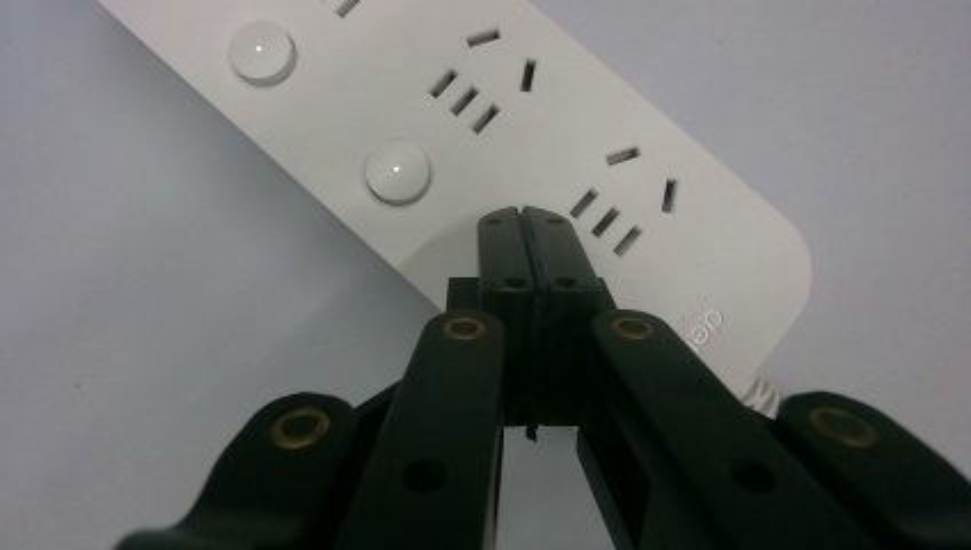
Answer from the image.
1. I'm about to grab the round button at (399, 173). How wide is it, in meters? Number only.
0.014
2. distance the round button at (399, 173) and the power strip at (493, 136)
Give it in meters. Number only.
0.023
